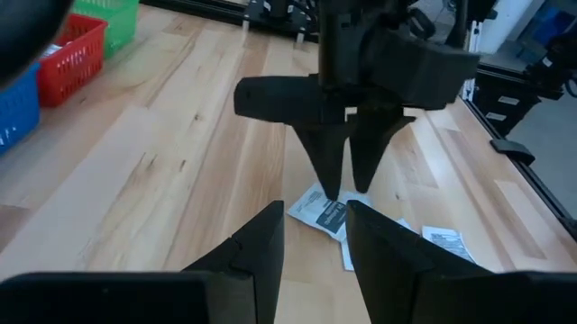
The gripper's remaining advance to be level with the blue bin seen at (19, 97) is 140 mm.
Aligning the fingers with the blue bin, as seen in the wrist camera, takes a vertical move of 27 mm up.
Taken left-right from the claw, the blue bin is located 229 mm left.
